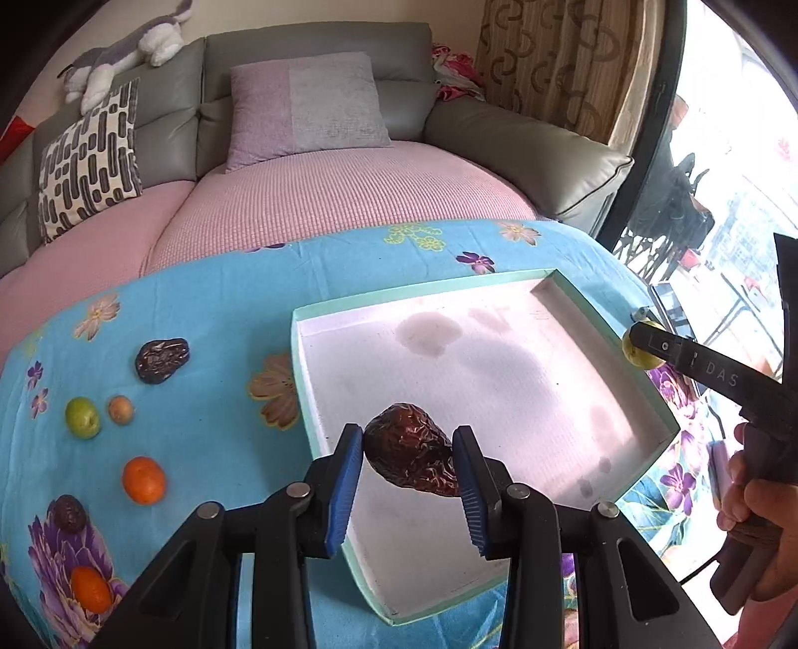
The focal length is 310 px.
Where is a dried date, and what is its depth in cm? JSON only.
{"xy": [412, 457], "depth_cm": 10.4}
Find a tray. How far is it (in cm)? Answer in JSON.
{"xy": [664, 420], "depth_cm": 21.1}
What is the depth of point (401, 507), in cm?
17.5
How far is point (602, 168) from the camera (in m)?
0.474
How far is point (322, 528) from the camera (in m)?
0.065
